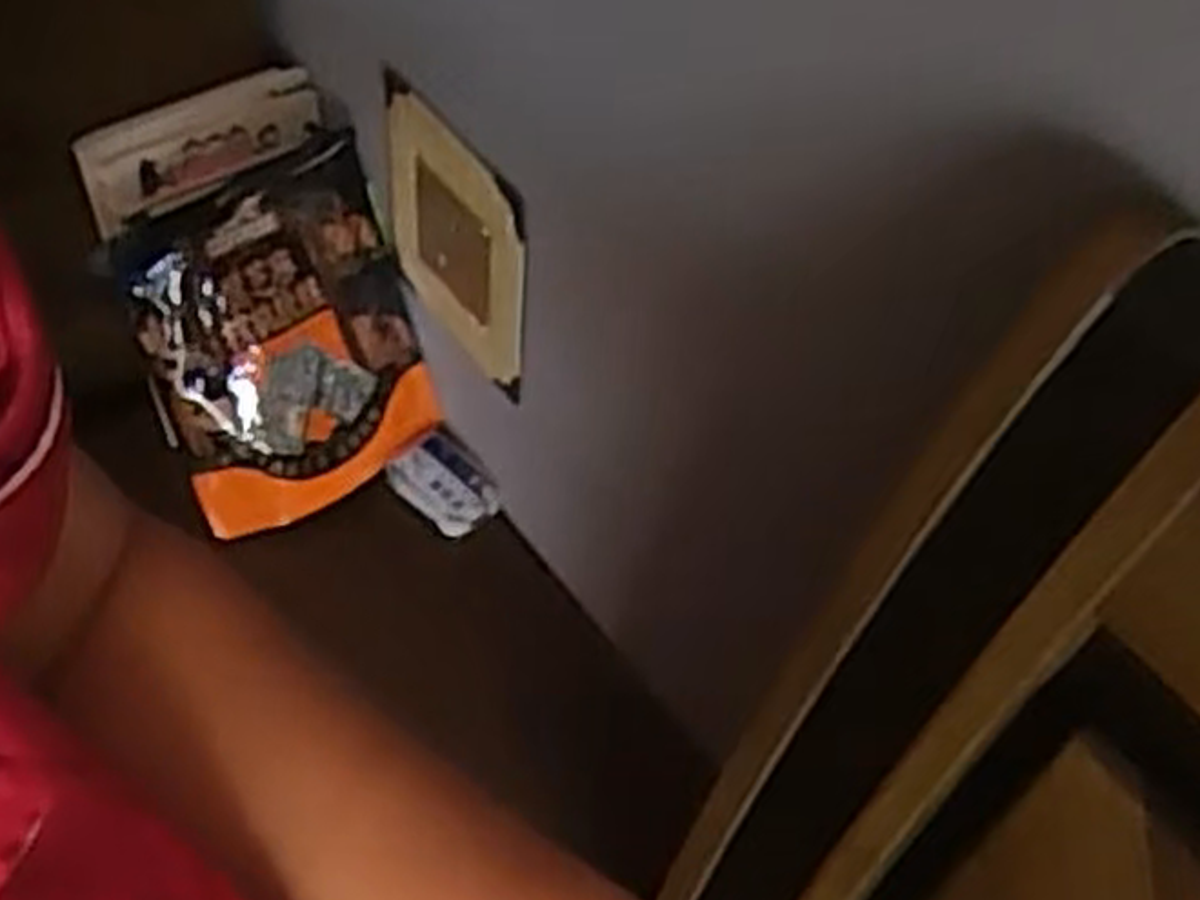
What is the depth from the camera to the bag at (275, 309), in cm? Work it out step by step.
Edges: (226, 180), (339, 502)
Actual span across the line of sight: about 26.2 cm
Span in the image = sqrt((339 - 226)^2 + (502 - 180)^2) = 341 px
Focal length: about 1420 px
Distance = focal length * actual span / span in the image = 1420 * 26.2 / 341 = 109.1 cm
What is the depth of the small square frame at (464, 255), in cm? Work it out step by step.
Edges: (385, 67), (517, 402)
Actual span across the line of sight: about 25.4 cm
Span in the image = sqrt((517 - 385)^2 + (402 - 67)^2) = 360 px
Distance = focal length * actual span / span in the image = 1420 * 25.4 / 360 = 100.2 cm
